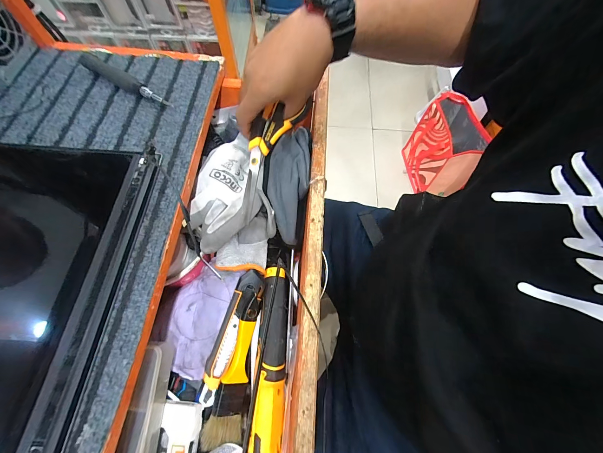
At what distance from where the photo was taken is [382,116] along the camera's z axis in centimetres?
136.4

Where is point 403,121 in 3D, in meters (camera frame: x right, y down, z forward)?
(0.535, -0.552, 1.415)

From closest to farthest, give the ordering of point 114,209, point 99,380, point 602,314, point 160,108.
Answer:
1. point 602,314
2. point 99,380
3. point 114,209
4. point 160,108

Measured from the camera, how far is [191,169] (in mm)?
323

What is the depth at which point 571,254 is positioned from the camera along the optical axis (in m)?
0.184

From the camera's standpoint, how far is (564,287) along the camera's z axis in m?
0.184

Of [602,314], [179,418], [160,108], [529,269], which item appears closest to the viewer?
[602,314]

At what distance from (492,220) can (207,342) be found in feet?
1.167

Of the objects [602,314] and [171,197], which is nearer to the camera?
[602,314]

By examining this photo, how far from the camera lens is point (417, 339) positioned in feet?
0.940

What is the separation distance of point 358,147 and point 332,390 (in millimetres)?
1131

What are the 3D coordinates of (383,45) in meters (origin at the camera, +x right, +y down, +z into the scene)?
(0.092, -0.203, 0.303)

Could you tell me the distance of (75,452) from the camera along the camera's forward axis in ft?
0.669

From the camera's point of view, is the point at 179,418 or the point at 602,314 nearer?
the point at 602,314

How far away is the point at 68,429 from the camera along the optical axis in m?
0.208

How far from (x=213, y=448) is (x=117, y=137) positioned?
1.273 ft

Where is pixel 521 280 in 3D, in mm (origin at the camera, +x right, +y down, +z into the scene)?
(169, 41, 206)

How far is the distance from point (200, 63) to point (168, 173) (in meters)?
0.196

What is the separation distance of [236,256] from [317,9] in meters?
0.299

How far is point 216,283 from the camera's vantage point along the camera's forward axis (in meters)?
0.391

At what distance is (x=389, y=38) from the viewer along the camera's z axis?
11.60 inches

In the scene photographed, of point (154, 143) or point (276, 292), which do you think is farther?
point (276, 292)

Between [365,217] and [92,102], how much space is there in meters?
0.452
